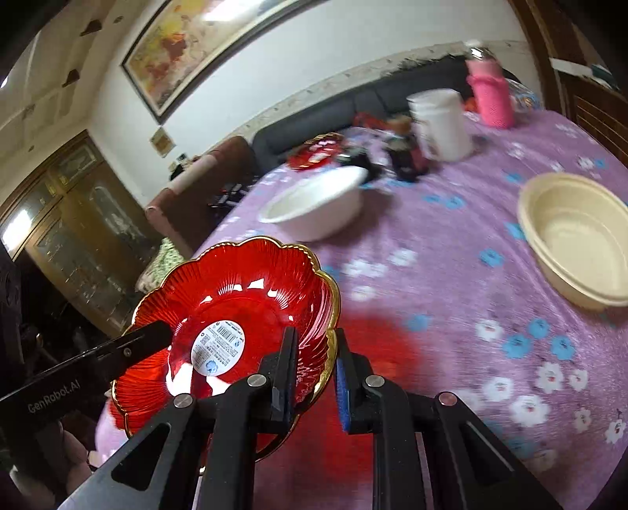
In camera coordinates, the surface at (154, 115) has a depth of 168.0 centimeters.
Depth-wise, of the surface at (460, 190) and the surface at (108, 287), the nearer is the surface at (460, 190).
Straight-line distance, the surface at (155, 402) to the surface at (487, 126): 63.2 centimeters.
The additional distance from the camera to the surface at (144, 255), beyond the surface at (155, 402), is 265.3 centimeters.
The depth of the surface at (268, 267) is 17.2 centimeters.
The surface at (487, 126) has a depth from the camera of 32.1 centimeters.
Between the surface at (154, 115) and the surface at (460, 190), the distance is 271.0 centimeters.
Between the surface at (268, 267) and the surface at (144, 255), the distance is 345.8 centimeters.
